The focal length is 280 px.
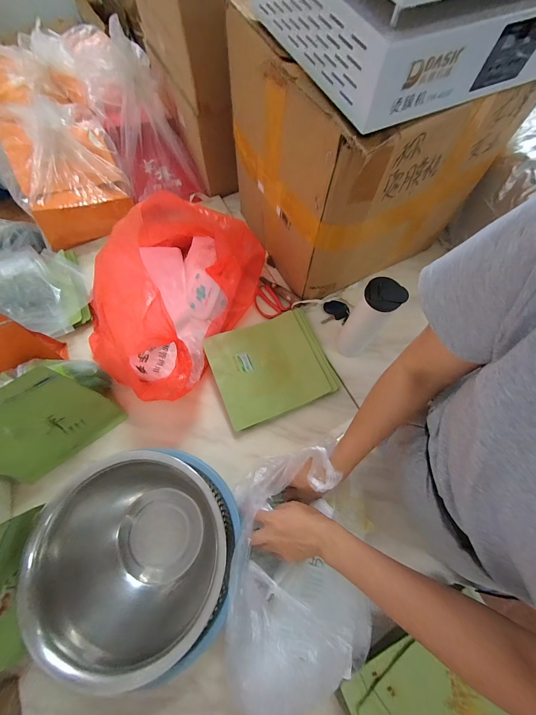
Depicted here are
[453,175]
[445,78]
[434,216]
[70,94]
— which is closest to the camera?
[445,78]

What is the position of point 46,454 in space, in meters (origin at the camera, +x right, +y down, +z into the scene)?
(-0.450, 0.199, 0.564)

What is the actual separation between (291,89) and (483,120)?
1.025 ft

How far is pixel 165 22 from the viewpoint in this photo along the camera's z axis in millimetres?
585

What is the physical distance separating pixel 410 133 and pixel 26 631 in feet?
2.752

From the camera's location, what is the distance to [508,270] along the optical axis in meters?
0.187

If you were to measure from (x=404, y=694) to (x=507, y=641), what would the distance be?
304mm

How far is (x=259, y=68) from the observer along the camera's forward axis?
42.7 centimetres

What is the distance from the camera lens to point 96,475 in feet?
1.431

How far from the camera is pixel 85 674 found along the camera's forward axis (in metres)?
0.352

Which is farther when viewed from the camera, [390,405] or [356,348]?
[356,348]

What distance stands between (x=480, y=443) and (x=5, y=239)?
1.843 meters

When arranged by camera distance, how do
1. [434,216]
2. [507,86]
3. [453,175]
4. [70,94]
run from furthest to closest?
[70,94] > [434,216] > [453,175] > [507,86]

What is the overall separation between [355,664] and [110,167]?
1142 millimetres

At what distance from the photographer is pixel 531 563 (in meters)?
0.210

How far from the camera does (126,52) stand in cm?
68.5

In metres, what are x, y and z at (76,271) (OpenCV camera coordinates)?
(-0.461, -0.204, 0.683)

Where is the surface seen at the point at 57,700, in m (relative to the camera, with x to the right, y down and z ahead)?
(-0.347, 0.568, 0.442)

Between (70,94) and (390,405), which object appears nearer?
(390,405)

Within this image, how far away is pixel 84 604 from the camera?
420mm

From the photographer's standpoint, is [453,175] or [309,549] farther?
[453,175]

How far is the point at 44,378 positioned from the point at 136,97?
762mm

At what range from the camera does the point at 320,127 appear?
38.0 centimetres
